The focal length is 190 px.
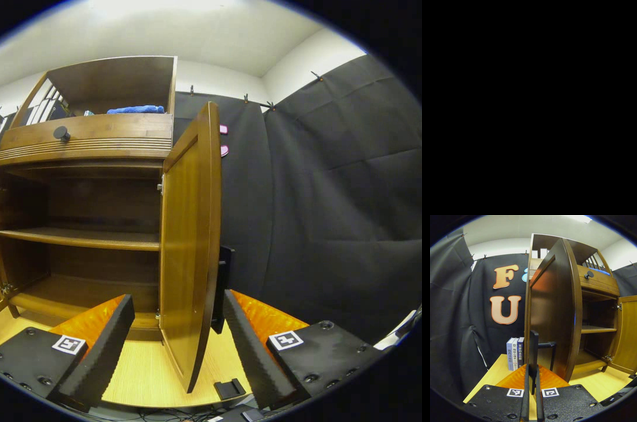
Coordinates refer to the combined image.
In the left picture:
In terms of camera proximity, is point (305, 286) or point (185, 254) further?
point (305, 286)

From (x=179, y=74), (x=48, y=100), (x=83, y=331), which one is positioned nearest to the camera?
(x=83, y=331)

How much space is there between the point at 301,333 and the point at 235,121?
4.169 feet

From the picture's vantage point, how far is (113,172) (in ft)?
1.566

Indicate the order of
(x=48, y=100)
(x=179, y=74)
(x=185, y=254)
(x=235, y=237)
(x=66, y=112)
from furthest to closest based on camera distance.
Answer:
1. (x=179, y=74)
2. (x=235, y=237)
3. (x=66, y=112)
4. (x=48, y=100)
5. (x=185, y=254)

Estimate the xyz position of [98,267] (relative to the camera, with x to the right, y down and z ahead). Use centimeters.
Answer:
(-46.6, 27.7, 65.7)

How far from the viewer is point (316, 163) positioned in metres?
0.844

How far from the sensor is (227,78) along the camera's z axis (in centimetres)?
158.5

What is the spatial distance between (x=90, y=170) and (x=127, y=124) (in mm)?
174

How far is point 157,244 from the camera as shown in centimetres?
41.9

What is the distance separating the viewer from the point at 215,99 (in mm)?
1095

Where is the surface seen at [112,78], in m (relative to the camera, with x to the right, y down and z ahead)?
(-0.399, -0.703, 0.562)

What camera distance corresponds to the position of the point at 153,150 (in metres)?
0.412

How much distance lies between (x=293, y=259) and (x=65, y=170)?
108.5cm

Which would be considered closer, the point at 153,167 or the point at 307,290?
the point at 153,167

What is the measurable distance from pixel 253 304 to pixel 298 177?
3.254 ft

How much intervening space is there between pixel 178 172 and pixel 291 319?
27.5 centimetres

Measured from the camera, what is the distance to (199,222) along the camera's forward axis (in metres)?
0.199

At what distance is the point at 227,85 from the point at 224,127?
1.022m

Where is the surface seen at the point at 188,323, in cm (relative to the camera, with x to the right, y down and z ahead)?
(-2.2, 17.2, 21.0)

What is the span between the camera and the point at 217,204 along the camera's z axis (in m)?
0.174

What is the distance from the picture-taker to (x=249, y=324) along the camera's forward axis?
9.0 centimetres

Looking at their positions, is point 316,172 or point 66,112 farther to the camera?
point 316,172
